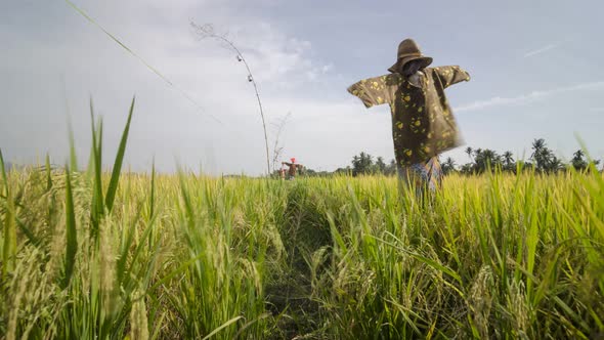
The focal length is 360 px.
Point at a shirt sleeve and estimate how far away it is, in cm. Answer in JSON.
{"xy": [373, 90], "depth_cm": 293.0}
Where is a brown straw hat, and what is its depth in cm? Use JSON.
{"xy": [408, 55], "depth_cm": 281.8}
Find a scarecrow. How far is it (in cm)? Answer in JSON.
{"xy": [416, 113], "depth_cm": 287.0}
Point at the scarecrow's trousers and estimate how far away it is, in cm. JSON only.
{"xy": [421, 176], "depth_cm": 277.2}
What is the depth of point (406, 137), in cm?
290.9
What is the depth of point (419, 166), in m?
2.831
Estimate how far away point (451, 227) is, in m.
1.788
